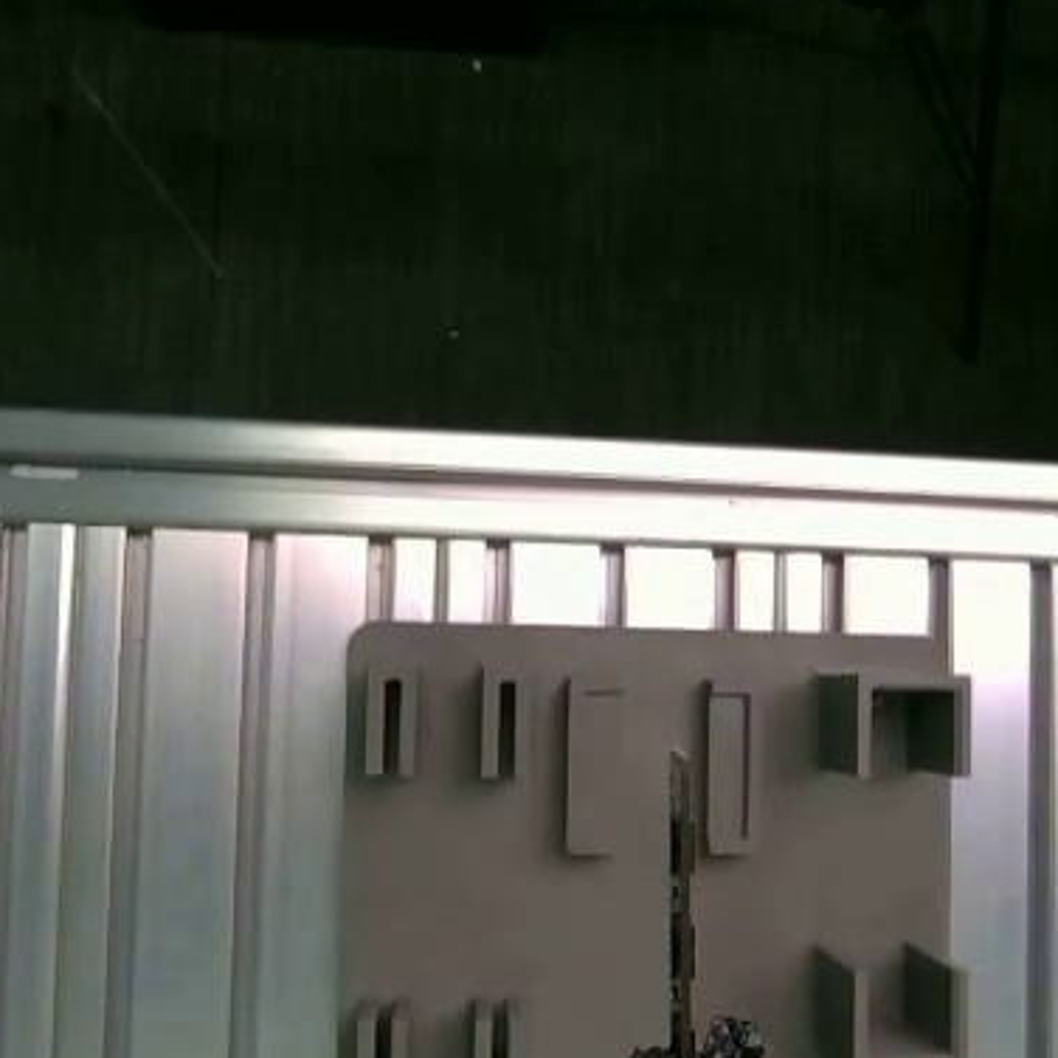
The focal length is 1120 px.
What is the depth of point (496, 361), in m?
1.161
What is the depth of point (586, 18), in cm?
119.2
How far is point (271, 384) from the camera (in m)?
1.133
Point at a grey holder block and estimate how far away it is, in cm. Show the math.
Position in the image: (876, 1036)
Edge pixels: (814, 1015), (963, 1010)
Apparent size = √((963 − 814)² + (1015 − 1010)²) = 149 px
True size ≈ 5.0 cm
Depth = focal length × true size ÷ apparent size = 1120 × 5.0 ÷ 149 = 37.6 cm
